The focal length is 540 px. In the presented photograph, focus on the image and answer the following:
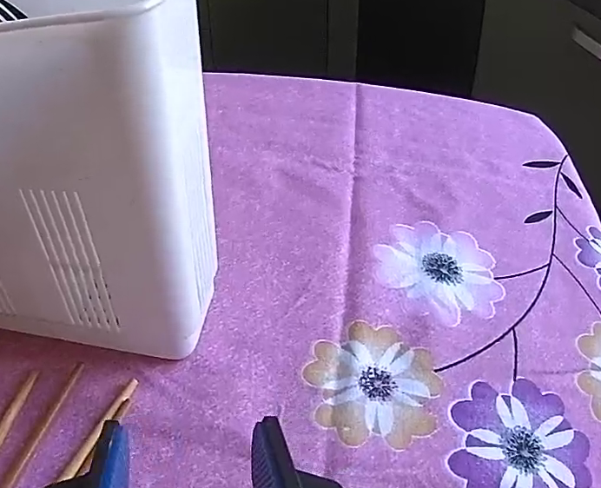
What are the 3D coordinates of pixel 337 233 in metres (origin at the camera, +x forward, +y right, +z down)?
(0.300, 0.021, -0.006)

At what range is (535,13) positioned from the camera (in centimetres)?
73.9

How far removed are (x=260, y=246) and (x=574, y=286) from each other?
0.18 metres

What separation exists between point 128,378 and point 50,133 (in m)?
0.12

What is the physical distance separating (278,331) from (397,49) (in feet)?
3.94

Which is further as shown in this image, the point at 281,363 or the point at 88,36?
the point at 281,363

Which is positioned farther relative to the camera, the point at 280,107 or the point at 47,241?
the point at 280,107

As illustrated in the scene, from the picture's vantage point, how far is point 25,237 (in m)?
0.18

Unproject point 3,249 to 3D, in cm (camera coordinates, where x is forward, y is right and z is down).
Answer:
(18.8, -11.6, 0.0)

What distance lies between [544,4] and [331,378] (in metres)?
0.75

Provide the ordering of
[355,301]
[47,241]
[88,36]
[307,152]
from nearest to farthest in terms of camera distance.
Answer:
[88,36] < [47,241] < [355,301] < [307,152]

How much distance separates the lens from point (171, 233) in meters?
0.18

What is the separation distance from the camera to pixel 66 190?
162mm

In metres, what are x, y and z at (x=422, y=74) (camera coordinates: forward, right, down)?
(1.189, 0.296, -0.395)

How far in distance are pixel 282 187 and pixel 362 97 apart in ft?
0.47

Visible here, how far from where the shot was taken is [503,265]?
11.37 inches

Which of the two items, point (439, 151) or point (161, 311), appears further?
point (439, 151)

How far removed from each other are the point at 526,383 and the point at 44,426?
0.719ft

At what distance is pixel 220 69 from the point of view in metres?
1.78

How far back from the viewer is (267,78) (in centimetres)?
44.6

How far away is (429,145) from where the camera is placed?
37.7cm

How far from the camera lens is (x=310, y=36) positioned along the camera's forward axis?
177.8 centimetres

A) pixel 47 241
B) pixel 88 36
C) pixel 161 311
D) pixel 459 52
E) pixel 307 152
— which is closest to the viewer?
pixel 88 36
